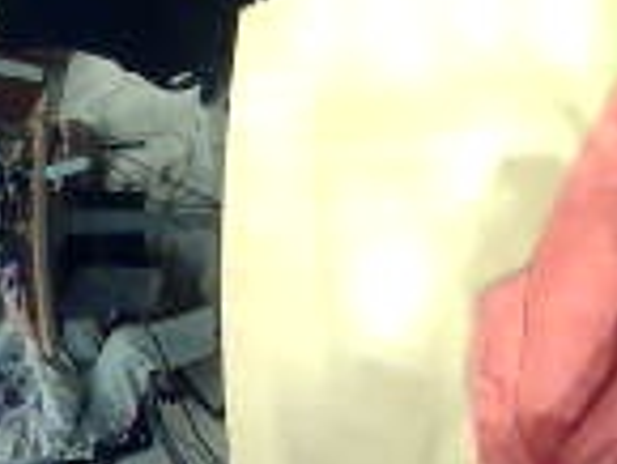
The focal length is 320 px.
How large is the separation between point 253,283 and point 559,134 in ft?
1.047

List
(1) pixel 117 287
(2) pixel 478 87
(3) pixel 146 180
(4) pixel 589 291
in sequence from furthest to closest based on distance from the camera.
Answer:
(3) pixel 146 180 → (1) pixel 117 287 → (2) pixel 478 87 → (4) pixel 589 291

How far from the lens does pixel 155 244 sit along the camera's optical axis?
1796mm

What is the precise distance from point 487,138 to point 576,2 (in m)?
0.147

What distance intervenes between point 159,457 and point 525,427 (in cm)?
239.5

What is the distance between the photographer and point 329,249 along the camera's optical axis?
0.294m

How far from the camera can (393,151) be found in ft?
0.842

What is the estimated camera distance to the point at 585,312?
0.169 meters

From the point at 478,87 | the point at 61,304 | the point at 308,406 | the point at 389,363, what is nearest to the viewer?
the point at 478,87

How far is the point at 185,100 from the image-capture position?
163.9cm

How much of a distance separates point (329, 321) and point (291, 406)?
0.119 meters

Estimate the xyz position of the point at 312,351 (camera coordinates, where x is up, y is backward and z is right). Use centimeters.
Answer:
(-12.0, -30.9, 0.3)

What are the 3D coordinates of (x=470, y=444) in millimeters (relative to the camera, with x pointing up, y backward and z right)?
(-187, -225, 138)

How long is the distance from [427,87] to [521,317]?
0.193 m

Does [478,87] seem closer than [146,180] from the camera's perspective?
Yes

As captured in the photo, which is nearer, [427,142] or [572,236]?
[572,236]

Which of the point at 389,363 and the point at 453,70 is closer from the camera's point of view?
the point at 453,70

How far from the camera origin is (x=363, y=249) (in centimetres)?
27.5

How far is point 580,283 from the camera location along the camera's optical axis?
17.3cm

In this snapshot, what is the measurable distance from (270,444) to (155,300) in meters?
1.135

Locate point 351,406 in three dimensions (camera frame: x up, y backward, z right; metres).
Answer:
(-0.171, -0.287, 0.040)

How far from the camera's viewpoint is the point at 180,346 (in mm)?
1043

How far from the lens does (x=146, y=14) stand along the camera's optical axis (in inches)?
24.04
